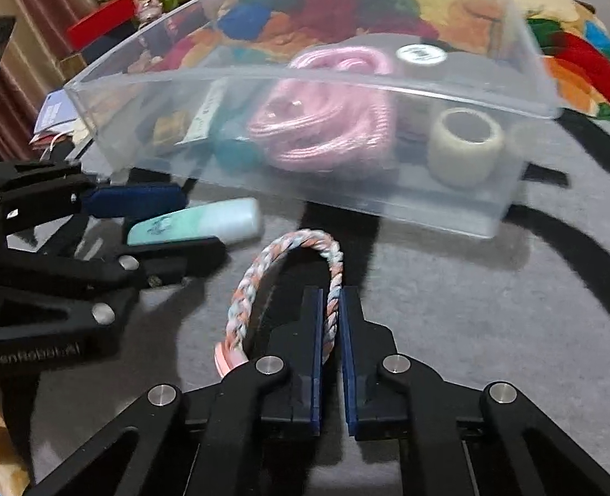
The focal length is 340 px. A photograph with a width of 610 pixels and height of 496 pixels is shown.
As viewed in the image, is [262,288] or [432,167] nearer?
[432,167]

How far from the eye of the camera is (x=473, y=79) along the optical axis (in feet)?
0.678

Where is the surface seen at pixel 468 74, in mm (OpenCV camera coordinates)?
(119, -125, 206)

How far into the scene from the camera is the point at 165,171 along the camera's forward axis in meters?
0.203

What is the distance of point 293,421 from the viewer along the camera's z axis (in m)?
0.068

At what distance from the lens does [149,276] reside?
125 mm

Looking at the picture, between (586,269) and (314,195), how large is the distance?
13.5 centimetres

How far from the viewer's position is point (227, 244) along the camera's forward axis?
0.160 meters

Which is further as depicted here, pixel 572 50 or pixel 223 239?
pixel 572 50

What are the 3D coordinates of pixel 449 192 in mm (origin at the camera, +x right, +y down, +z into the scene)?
(57, -21, 125)

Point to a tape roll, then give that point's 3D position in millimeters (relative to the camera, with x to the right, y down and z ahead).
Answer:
(465, 147), at (55, -34, 105)

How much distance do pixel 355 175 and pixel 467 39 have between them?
15.2cm

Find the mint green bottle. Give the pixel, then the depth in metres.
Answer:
(193,227), 0.154 metres

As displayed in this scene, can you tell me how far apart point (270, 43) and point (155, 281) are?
224 mm

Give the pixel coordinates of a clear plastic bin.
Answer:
(309,89)

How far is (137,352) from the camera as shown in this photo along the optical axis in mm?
138

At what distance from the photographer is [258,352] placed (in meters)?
0.129

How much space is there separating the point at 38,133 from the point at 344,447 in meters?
0.965

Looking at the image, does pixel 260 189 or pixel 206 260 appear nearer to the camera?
pixel 206 260

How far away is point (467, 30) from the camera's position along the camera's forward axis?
0.180 m
